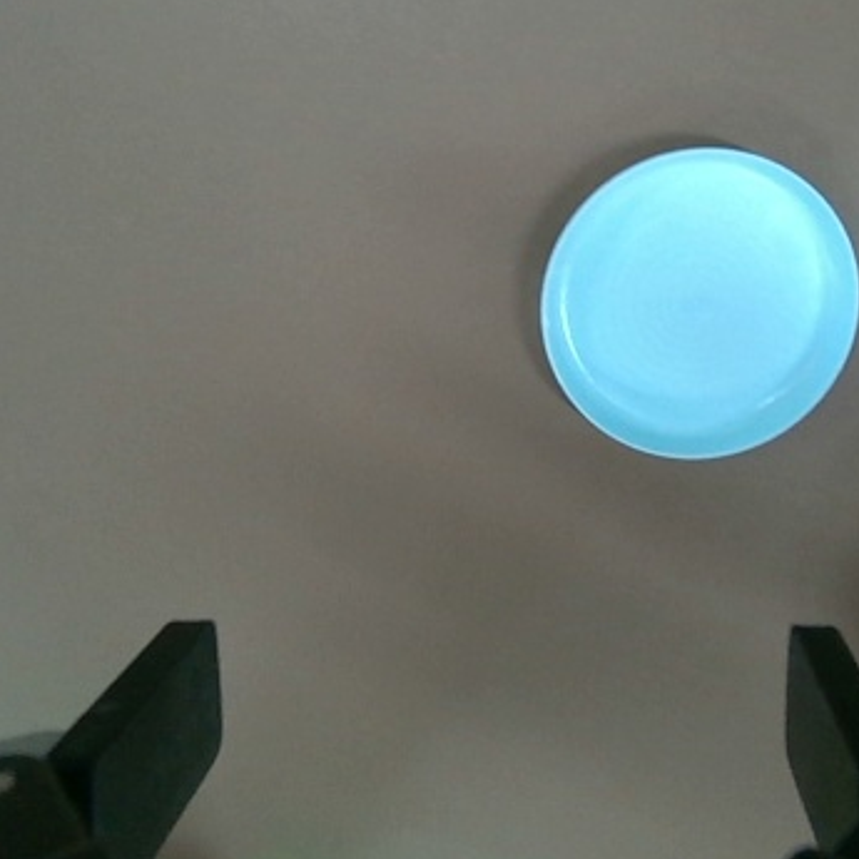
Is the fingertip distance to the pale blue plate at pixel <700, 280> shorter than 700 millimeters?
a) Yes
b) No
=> a)
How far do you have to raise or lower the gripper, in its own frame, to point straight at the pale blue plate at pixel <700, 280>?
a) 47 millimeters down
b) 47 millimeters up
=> b)
